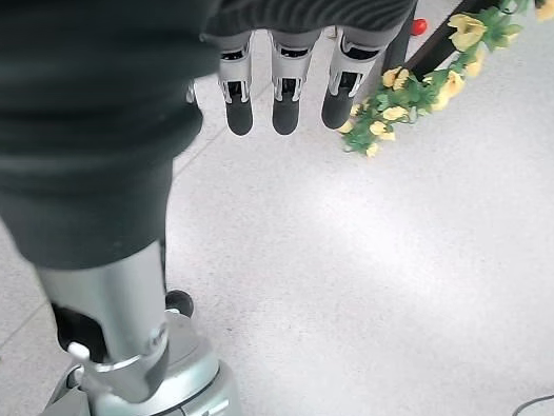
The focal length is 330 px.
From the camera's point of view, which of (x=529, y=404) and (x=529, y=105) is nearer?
(x=529, y=404)

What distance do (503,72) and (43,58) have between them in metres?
0.910

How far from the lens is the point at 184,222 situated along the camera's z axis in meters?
0.566

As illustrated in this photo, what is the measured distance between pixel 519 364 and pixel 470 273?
0.563ft

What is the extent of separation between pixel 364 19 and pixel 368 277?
55.7 centimetres

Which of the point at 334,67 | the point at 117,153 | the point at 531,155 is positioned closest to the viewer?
the point at 117,153

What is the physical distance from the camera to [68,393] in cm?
20.0

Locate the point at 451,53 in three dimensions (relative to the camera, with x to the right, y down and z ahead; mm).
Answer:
(230, -207, 474)

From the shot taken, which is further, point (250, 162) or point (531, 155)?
point (531, 155)

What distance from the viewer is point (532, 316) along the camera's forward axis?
644mm

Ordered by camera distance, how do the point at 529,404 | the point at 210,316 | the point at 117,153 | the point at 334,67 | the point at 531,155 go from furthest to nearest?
the point at 531,155, the point at 529,404, the point at 210,316, the point at 334,67, the point at 117,153

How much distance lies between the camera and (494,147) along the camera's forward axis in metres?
0.708

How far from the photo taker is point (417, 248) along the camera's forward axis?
63.3 centimetres

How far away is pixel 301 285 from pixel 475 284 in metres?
0.316

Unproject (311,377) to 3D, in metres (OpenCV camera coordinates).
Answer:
(0.054, 0.275, 0.548)

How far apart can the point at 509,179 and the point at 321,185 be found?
0.371 m

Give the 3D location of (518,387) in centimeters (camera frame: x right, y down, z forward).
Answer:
(41.0, 30.6, 61.1)

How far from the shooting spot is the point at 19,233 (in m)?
0.058

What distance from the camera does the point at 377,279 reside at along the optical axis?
60.6cm

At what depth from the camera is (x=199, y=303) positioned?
539 millimetres

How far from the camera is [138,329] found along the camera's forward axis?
8.1 centimetres

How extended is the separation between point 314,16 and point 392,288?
587 millimetres
